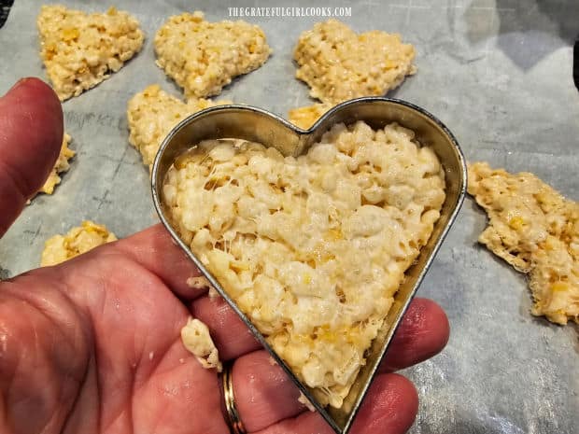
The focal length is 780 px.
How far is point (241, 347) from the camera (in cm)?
24.5
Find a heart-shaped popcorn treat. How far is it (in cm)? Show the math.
Pixel: (312, 236)
Opposite edges: (175, 163), (399, 284)
Span in the image = sqrt((399 - 175)**2 + (284 - 163)**2) = 255 px
Physical span ~ 6.7 cm
Depth = focal length * physical span / span in the image = 780 * 6.7 / 255 = 20.5 cm
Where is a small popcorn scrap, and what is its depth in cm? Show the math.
Pixel: (533, 235)
Opposite edges: (485, 162), (578, 321)
Span in the image = sqrt((578 - 485)**2 + (321 - 162)**2) = 184 px
Physical span ~ 6.5 cm
Depth = focal length * physical span / span in the image = 780 * 6.5 / 184 = 27.6 cm
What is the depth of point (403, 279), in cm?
20.9
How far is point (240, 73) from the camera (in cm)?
31.7
